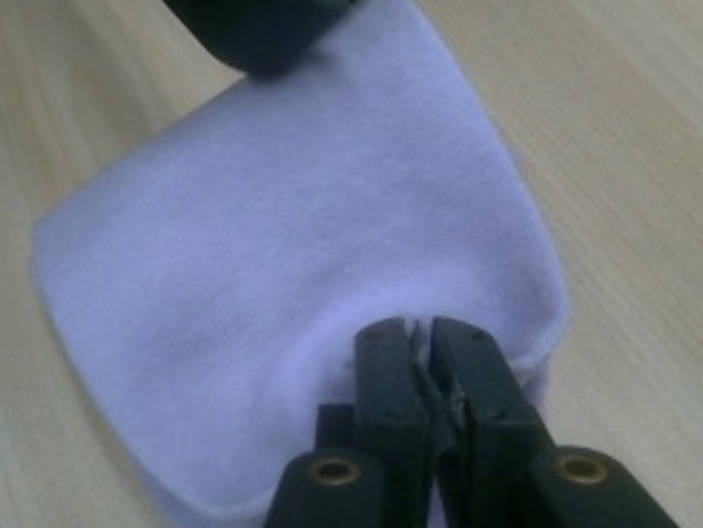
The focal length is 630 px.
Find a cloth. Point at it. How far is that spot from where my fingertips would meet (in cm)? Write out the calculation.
Where the fingertips would meet: at (409, 363), depth ≈ 11.2 cm
Cloth: at (322, 210), depth ≈ 11.1 cm
Ahead = object depth - fingertip depth = 11.1 - 11.2 = -0.1 cm
Right of the fingertips ≈ -1.5 cm
Down from the fingertips ≈ -2.7 cm
Total distance = √(ahead² + right² + down²) = √((-0.1)² + (-1.5)² + (-2.7)²) = 3.1 cm
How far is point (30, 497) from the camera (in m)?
0.125
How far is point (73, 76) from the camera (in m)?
0.165
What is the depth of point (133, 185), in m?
0.106
